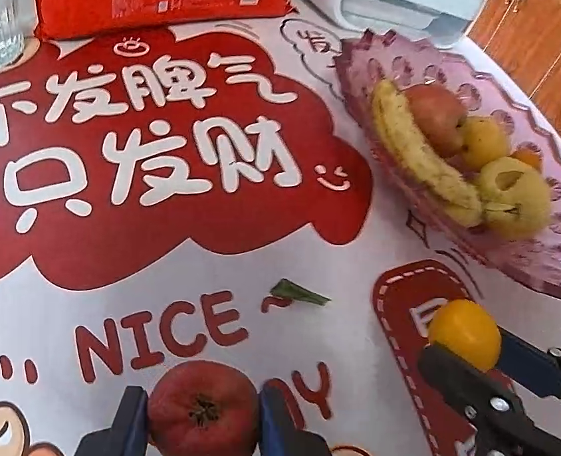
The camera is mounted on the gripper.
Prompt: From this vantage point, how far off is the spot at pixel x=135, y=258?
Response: about 22.6cm

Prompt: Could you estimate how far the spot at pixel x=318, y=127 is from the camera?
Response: about 34.2cm

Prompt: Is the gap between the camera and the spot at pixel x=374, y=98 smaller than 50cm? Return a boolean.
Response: true

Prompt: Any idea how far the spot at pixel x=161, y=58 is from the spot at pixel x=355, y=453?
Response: about 35.2cm

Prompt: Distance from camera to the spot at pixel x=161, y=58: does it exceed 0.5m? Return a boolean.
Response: false

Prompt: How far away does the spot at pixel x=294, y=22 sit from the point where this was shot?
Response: about 45.8cm

